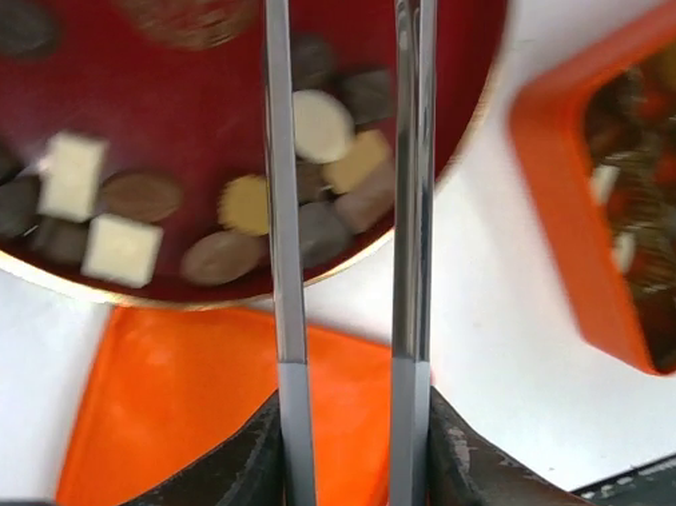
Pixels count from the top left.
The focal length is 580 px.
<question>The white square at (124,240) would end up on which side, left or right, if the picture were turned through 360°?</question>
<answer>Left.</answer>
<question>After a vertical flip of this frame, where would the orange box at (652,327) appear: left or right?</question>
<answer>Right.</answer>
